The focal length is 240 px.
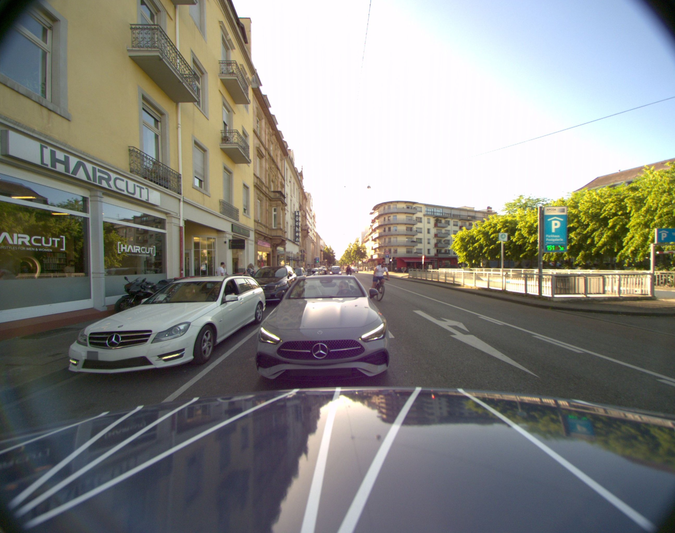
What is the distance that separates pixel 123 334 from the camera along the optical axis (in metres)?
3.43

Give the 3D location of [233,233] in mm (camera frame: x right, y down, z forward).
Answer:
(-6791, -2260, 15221)

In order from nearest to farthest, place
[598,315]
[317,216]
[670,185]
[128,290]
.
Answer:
[128,290] → [598,315] → [670,185] → [317,216]

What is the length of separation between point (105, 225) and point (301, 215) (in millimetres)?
38452

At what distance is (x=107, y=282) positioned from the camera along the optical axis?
712 cm

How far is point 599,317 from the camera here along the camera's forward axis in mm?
7608

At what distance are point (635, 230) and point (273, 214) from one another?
2728 cm

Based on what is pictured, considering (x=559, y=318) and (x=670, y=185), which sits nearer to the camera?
(x=559, y=318)

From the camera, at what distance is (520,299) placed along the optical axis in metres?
10.8

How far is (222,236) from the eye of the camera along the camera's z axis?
563 inches

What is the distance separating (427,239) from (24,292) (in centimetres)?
6761

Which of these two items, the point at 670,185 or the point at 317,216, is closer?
the point at 670,185

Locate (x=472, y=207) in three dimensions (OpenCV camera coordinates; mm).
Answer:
(43676, -20108, 77408)

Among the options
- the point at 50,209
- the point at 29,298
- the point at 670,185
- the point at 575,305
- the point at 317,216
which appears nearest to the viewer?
the point at 29,298

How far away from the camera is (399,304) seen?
9984 mm

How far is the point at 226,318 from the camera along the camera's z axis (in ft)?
15.7

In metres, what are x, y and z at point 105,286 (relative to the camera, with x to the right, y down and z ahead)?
(-6.98, 0.51, 7.09)

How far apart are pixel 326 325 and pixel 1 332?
6939 mm

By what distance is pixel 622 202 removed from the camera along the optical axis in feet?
55.3

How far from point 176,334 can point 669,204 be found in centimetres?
2423

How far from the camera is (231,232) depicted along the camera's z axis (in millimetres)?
15077

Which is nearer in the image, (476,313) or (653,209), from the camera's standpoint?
(476,313)

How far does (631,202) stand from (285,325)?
23.7m
